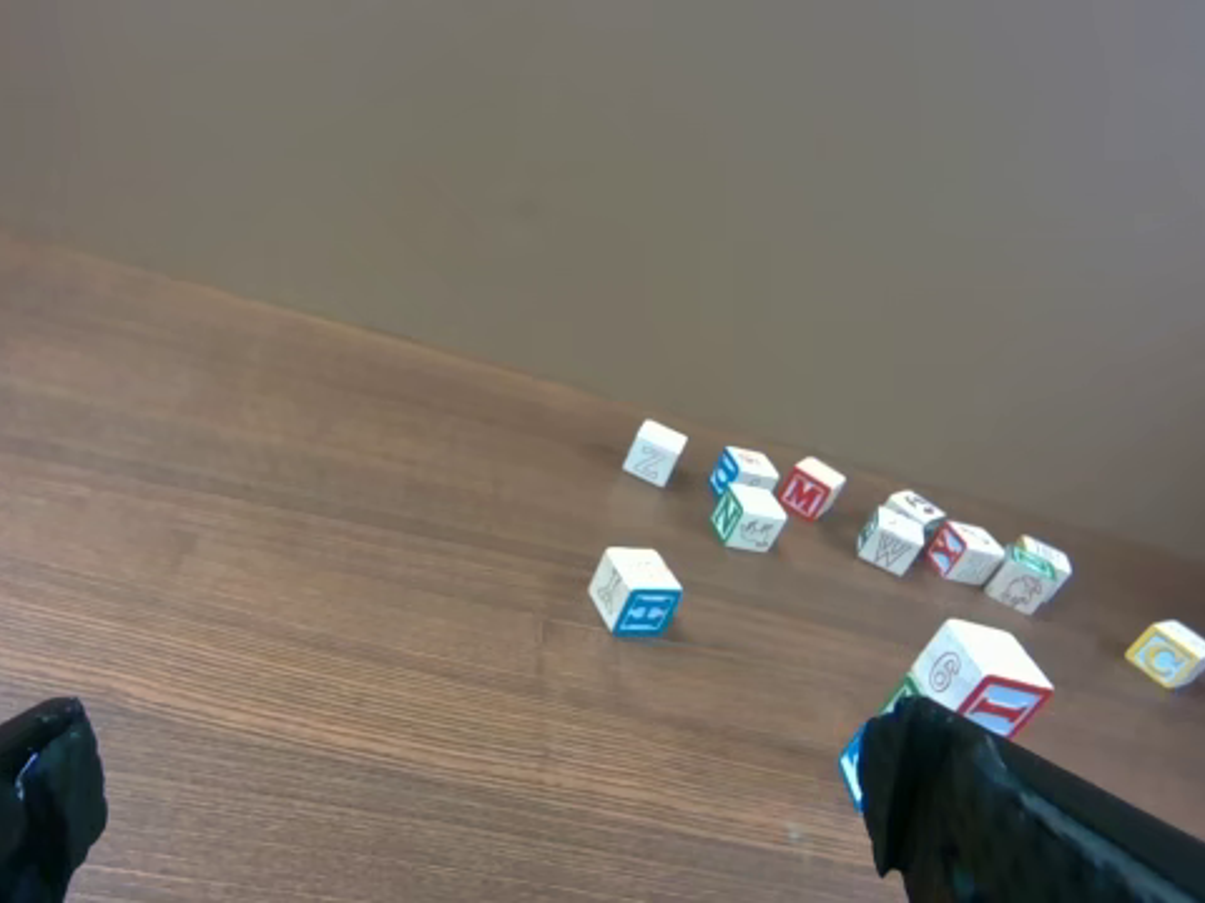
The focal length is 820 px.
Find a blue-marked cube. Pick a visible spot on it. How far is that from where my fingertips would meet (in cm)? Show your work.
Where the fingertips would meet: at (486, 741), depth: about 9.5 cm
Blue-marked cube: at (746, 467), depth: about 54.0 cm
Forward = object depth - fingertip depth = 54.0 - 9.5 = 44.5 cm
Right of the fingertips: about 16.8 cm
Down from the fingertips: about -2.4 cm
Total distance = sqrt(forward^2 + right^2 + down^2) = sqrt(44.5^2 + 16.8^2 + (-2.4)^2) = 47.6 cm
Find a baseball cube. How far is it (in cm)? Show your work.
Position in the image: (633, 590)
Edges: (591, 591), (681, 591)
Size in the image = 681 - 591 = 90 px
True size: about 4.4 cm
Depth = focal length * true size / size in the image = 820 * 4.4 / 90 = 40.1 cm
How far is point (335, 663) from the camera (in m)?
0.329
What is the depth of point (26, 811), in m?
0.082
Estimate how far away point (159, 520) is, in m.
0.369
